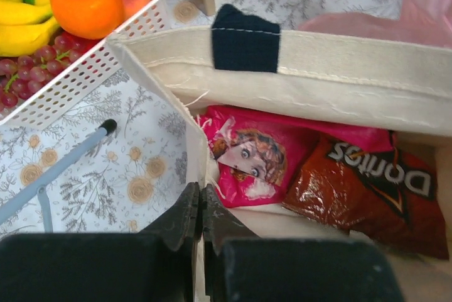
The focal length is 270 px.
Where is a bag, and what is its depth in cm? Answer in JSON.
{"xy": [348, 72], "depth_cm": 18.0}
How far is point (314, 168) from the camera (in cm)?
32.9
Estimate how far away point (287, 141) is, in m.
0.344
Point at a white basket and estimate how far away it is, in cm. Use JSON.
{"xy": [39, 111], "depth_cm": 38.2}
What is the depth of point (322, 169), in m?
0.328
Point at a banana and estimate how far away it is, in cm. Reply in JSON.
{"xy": [4, 12], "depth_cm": 33.2}
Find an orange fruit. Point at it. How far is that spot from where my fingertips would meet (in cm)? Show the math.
Where the fingertips would meet: pixel (200, 188), depth ≈ 14.9 cm
Orange fruit: pixel (88, 18), depth ≈ 32.1 cm
Ahead = object depth - fingertip depth = 32.1 - 14.9 = 17.2 cm
Right of the fingertips ≈ -13.6 cm
Down from the fingertips ≈ -18.1 cm
Total distance = √(ahead² + right² + down²) = √(17.2² + (-13.6)² + (-18.1)²) = 28.4 cm
